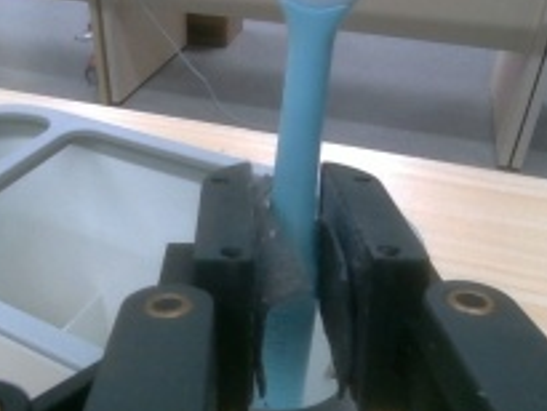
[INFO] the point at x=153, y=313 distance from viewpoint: 0.068 metres
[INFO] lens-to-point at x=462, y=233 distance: 0.328 metres
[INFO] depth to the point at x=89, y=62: 2.031 metres
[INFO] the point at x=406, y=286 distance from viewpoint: 0.077 metres
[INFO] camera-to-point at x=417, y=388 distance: 0.078 metres
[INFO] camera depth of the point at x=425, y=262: 0.077 metres
